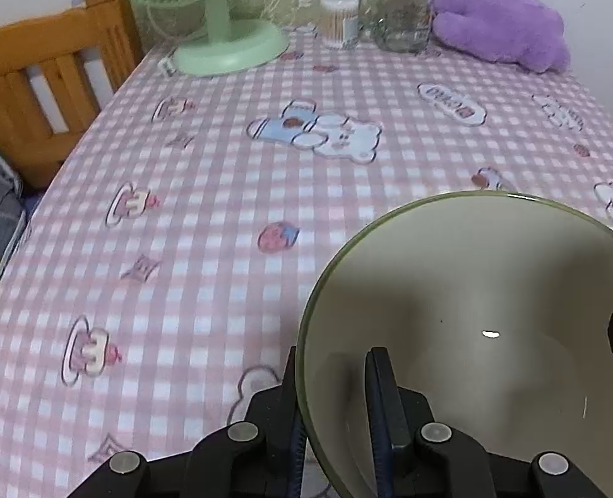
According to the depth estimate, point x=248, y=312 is 26 cm from the camera.
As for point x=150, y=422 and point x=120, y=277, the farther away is point x=120, y=277.
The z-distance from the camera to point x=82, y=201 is 33 cm.
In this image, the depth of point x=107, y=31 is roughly 52 cm.
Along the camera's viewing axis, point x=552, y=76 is 46 cm out.
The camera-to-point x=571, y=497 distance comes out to 5 cm.
